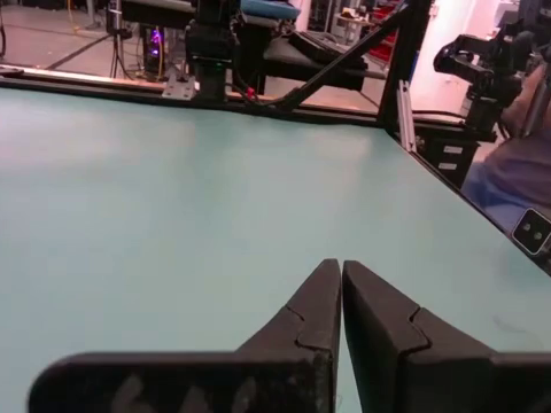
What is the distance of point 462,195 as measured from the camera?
54.7cm

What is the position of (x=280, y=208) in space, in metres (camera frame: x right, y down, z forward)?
(0.008, 0.002, 0.453)

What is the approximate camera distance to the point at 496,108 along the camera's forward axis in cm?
78.5

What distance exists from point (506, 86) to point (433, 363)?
0.871 m

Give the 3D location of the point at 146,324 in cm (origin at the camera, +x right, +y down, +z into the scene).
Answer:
(-9.6, 8.8, 28.5)

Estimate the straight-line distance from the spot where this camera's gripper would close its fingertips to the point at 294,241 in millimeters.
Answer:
290

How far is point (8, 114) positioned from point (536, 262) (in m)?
0.742

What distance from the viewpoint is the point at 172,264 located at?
13.64 inches

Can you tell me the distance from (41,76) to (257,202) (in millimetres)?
507

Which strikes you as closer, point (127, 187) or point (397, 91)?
point (127, 187)

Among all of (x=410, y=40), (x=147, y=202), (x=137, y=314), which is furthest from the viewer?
(x=410, y=40)

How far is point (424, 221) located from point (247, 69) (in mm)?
757

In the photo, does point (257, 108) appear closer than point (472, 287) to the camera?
No

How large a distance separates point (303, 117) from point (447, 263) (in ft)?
1.405

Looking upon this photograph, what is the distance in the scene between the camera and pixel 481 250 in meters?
0.425

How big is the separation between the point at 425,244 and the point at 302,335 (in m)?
0.399

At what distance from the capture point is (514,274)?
0.392 metres

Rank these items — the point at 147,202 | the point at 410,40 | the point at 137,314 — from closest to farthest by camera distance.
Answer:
1. the point at 137,314
2. the point at 147,202
3. the point at 410,40

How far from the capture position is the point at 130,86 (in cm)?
70.7

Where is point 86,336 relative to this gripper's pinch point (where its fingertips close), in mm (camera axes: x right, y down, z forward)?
(-152, 72, 163)

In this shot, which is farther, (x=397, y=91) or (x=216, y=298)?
(x=397, y=91)

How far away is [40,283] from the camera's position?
30.8 cm

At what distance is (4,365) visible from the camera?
24.6cm

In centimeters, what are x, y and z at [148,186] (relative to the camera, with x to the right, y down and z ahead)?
(-14.9, -2.4, 45.6)

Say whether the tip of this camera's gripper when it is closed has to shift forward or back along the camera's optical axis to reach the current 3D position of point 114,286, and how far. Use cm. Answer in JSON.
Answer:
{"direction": "forward", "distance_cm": 20.7}

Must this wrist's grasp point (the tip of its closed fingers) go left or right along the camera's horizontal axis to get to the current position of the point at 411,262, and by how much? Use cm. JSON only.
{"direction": "right", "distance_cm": 12.8}

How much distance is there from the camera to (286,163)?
562mm
